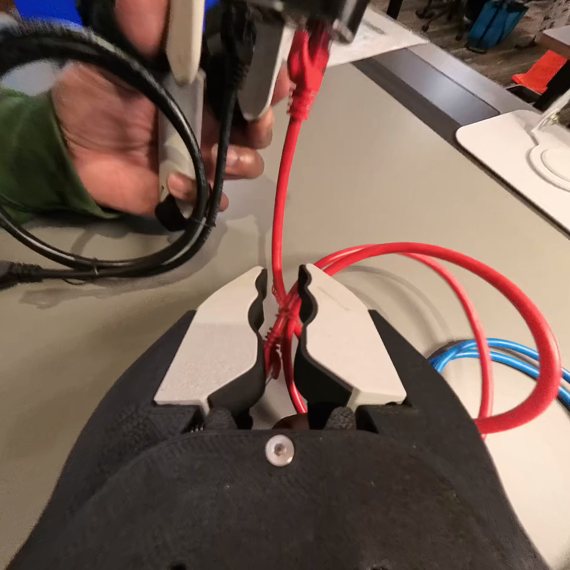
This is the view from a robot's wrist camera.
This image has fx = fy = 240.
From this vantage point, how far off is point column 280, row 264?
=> It's 13.6 cm away.
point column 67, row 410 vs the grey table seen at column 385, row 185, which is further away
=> I think the grey table seen at column 385, row 185.
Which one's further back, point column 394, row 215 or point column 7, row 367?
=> Looks like point column 394, row 215.
